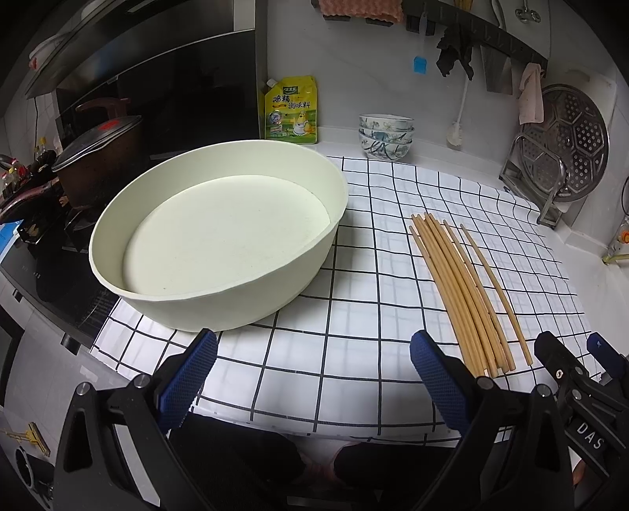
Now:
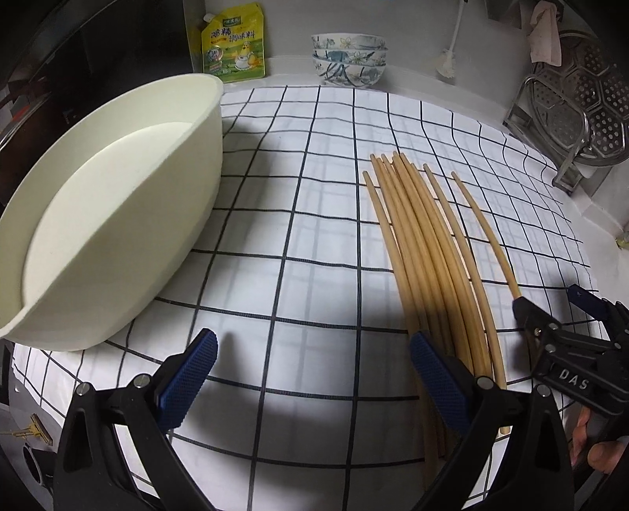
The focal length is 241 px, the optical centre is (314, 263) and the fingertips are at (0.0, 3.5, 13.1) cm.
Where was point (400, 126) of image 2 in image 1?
[425, 192]
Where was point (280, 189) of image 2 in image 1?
[364, 235]
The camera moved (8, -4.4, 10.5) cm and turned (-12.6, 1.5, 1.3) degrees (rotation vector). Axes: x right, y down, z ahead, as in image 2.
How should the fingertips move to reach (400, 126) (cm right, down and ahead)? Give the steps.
In image 1: (425, 192)
Lens distortion: too large to triangulate
Depth by eye ~ 25.4 cm
Right of the camera ~ 10.8 cm
Down from the camera ~ -17.3 cm
From the fingertips = (right, down, depth) - fingertips = (10.8, -17.3, 25.4) - (0.0, 3.5, 13.1) = (10.8, -20.8, 12.3) cm
Between the fingers? no
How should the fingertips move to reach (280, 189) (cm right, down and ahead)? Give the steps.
In image 1: (364, 235)
Lens distortion: small
With the camera's turn undone = (364, 235) rotated by (12.6, -1.5, -1.3) degrees = (359, 178)
Shift in x = 359 - 280 = 79 px
Pixels from centre = 359 - 314 = 45 px
Depth = (focal length * move right - pixels from centre * move ahead) / shift = (241 * 8 - 45 * 10.5) / 79 = (1928 - 472.5) / 79 = 1455.5 / 79 = 18.4 cm
Right of the camera ~ -2.7 cm
Down from the camera ~ -6.0 cm
From the fingertips = (right, down, depth) - fingertips = (-2.7, -6.0, 18.4) - (0.0, 3.5, 13.1) = (-2.7, -9.5, 5.3) cm
Between the fingers? no
